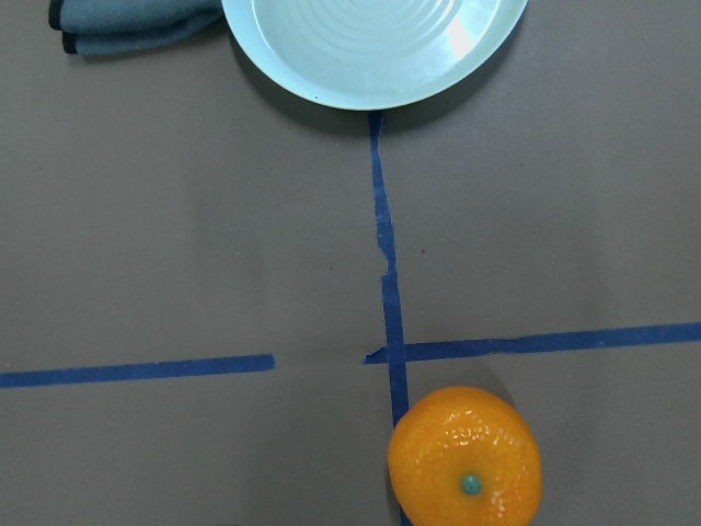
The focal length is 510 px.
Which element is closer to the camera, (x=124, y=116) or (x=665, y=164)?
(x=665, y=164)

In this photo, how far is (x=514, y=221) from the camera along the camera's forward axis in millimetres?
291

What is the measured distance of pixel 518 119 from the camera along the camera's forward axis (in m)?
0.295

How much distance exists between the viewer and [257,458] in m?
0.303

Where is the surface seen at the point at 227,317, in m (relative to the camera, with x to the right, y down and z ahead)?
(-0.076, 0.035, 0.312)

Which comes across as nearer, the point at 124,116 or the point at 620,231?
the point at 620,231

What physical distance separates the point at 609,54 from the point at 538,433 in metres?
0.220

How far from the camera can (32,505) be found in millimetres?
322

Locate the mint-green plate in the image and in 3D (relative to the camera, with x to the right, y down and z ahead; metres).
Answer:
(372, 49), at (0.013, -0.128, 0.307)

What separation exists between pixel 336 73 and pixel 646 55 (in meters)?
0.178

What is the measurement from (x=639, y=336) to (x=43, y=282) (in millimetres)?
367

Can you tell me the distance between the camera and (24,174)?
13.42 inches

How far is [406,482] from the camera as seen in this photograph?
23.9 cm

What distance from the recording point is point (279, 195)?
12.33 inches

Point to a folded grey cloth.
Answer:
(133, 26)

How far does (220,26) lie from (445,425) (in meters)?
0.278

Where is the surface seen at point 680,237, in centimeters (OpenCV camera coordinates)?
(18.2, -1.3, 27.8)

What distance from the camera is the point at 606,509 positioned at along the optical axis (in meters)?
0.273
